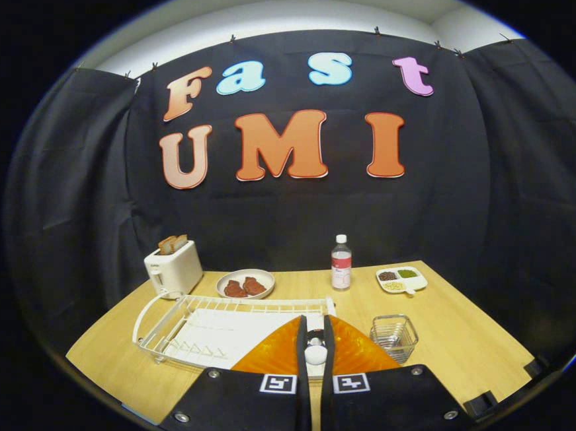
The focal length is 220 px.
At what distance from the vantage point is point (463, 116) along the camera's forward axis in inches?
24.37

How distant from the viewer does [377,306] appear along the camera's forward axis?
1.602 feet

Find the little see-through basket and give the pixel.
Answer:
(393, 337)

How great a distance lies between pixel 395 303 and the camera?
0.484 m

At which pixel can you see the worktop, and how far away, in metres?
[466, 339], 0.261 metres

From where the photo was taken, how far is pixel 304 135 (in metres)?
0.755

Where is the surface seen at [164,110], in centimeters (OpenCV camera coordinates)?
(-60.0, -57.7, 78.8)

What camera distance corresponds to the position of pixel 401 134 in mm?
710

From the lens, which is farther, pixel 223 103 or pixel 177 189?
pixel 177 189

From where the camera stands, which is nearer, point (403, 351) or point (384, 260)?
point (403, 351)

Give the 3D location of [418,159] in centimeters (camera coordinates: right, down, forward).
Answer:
(50.8, -26.7, 71.9)

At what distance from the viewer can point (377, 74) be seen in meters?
0.661

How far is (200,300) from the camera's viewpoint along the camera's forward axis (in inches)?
19.10

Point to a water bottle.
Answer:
(340, 263)

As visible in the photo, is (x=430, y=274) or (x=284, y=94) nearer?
(x=430, y=274)

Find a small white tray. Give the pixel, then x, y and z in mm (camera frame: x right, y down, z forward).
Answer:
(401, 280), at (349, 229, 576)

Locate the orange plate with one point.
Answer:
(274, 354)

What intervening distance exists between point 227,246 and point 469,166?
1.118 m

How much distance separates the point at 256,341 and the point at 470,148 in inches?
43.68

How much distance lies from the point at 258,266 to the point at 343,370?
0.833m

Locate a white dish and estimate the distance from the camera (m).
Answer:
(246, 284), 0.660 m

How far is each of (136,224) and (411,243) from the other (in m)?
1.250

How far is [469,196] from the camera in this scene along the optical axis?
0.686m
